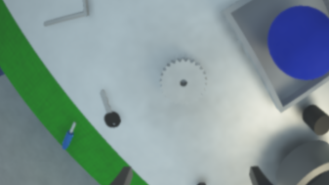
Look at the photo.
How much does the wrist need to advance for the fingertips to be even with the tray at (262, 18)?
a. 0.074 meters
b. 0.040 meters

a.

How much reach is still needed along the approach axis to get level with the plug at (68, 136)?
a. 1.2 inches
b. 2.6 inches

b.

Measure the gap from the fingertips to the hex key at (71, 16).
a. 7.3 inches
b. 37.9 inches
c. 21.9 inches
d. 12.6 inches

a.

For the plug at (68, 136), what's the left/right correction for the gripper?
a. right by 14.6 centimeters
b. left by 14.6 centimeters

b.

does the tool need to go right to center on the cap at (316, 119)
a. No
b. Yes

b.

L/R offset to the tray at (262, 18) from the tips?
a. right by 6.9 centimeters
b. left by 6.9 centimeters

a.

